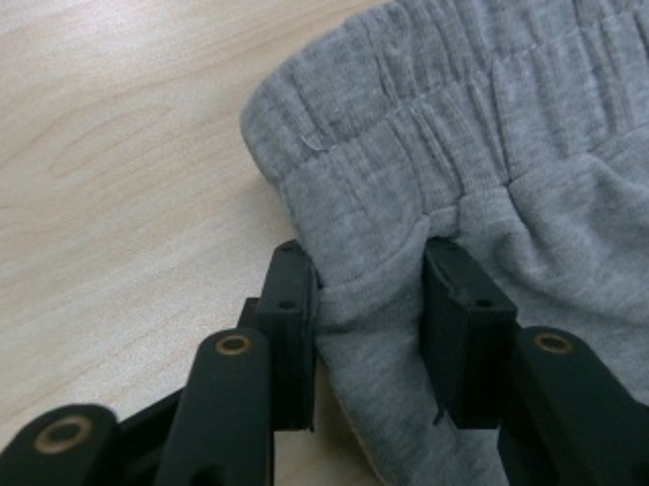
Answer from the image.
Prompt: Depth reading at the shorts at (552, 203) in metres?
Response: Around 0.092 metres.

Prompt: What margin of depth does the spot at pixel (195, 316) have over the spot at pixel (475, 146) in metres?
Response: Around 0.022 metres.

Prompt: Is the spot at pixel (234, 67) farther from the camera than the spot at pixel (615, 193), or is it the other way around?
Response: The spot at pixel (234, 67).

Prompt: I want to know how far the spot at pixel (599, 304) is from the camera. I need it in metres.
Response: Around 0.090 metres.

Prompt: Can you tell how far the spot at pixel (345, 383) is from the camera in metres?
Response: Around 0.087 metres.

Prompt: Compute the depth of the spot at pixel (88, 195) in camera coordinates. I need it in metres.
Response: Around 0.123 metres.

